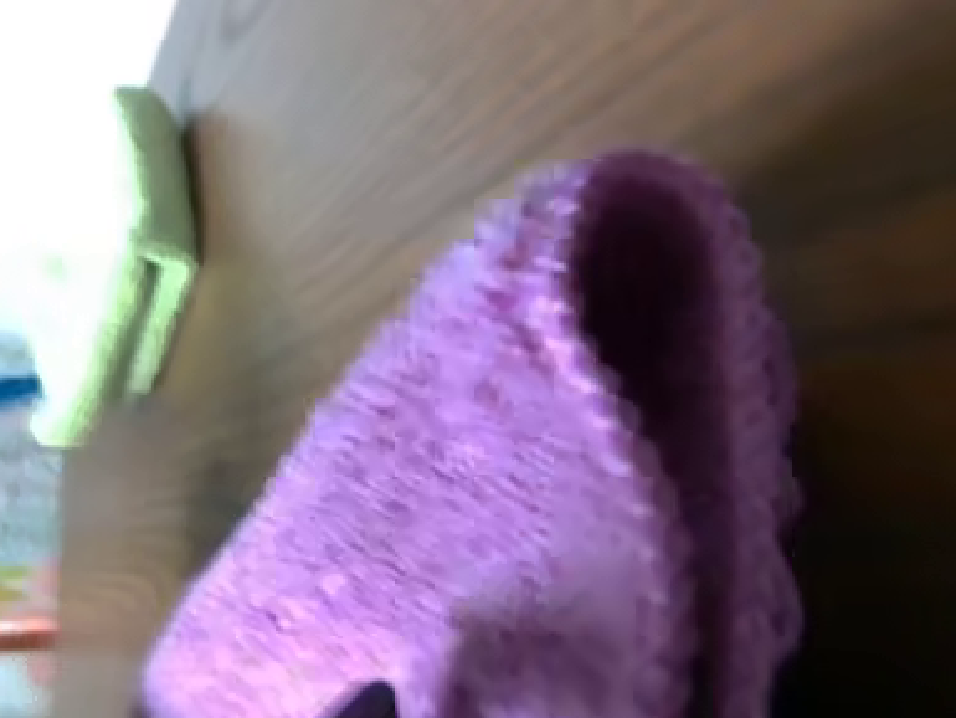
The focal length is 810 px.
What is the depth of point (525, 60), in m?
0.15
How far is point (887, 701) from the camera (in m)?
0.08
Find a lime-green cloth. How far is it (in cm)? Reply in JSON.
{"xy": [120, 284], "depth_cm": 35.3}
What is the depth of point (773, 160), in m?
0.10
